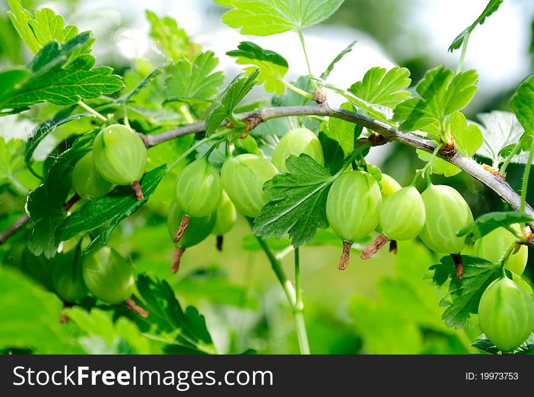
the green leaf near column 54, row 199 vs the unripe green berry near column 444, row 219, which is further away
the green leaf
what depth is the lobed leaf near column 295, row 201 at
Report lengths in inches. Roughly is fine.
9 inches
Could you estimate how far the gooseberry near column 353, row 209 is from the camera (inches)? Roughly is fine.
9 inches
